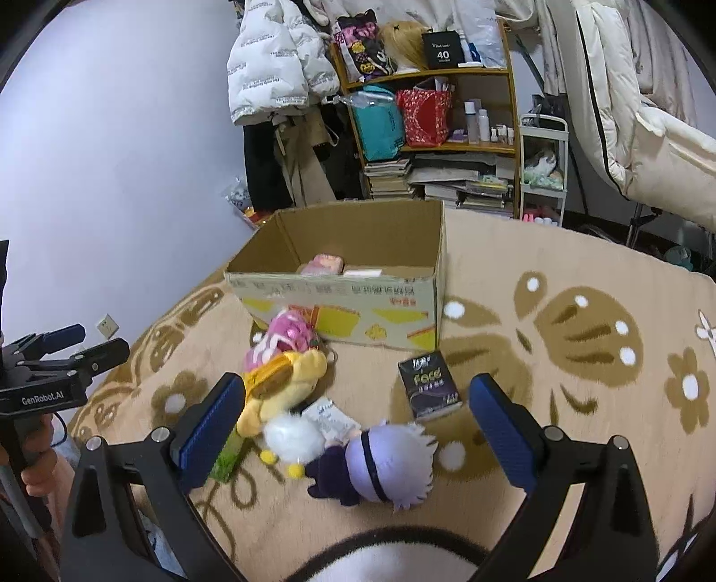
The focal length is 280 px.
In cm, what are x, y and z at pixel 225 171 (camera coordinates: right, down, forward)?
(-65.9, -63.0, 117.1)

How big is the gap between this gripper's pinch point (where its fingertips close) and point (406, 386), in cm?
14.1

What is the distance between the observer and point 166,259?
1059 mm

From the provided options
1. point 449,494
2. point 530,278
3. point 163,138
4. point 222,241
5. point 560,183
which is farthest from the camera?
point 222,241

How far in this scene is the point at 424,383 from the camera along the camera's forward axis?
249 mm

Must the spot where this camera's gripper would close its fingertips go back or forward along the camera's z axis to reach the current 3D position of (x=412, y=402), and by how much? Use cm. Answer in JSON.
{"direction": "forward", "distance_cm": 10.9}

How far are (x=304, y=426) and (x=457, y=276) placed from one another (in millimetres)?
280

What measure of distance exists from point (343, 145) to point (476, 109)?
25.54 inches

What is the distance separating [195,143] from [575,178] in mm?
1800

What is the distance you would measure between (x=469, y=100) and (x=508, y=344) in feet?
3.466

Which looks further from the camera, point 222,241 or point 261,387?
point 222,241

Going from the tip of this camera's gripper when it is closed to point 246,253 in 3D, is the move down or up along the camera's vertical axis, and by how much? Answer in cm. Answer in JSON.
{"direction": "up", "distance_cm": 9.3}

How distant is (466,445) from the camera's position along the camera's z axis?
0.692 feet

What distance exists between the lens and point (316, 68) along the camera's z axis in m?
0.785

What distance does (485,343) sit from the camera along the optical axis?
0.282 meters

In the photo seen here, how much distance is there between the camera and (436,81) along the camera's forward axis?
78.1 cm

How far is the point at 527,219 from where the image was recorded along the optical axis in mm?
994

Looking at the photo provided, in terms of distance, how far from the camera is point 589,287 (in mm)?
291

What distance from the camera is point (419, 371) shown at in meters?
0.259

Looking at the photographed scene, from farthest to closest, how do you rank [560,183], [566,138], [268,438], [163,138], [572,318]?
[163,138], [560,183], [566,138], [572,318], [268,438]

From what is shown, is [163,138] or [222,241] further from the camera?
[222,241]

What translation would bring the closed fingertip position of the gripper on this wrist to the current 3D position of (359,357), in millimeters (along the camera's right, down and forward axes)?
(2, 33, 184)

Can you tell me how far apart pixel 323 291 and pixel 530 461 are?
23.1cm

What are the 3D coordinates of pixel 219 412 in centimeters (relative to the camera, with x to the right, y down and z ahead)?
(-4.7, 3.9, 8.0)

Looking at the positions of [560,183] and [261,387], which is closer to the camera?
[261,387]

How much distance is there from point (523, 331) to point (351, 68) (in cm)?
114.7

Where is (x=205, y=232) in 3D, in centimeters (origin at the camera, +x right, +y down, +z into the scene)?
(-74.8, -31.7, 119.3)
